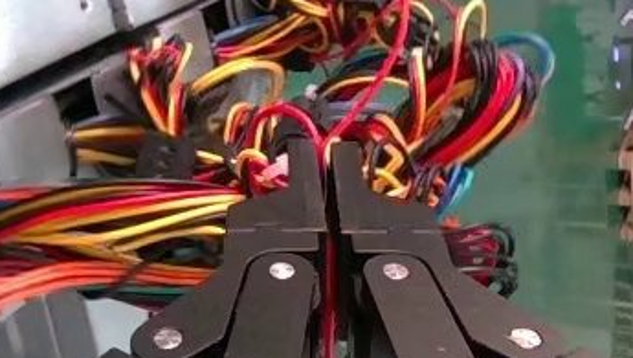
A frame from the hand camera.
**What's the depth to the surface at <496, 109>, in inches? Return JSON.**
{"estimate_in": 9.8}

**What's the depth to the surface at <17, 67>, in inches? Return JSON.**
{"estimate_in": 9.5}

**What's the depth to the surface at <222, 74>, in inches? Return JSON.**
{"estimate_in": 11.1}

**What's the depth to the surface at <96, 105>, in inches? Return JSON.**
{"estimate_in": 10.8}

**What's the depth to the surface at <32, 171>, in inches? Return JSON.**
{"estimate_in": 10.0}

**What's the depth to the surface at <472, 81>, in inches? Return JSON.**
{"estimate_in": 9.9}

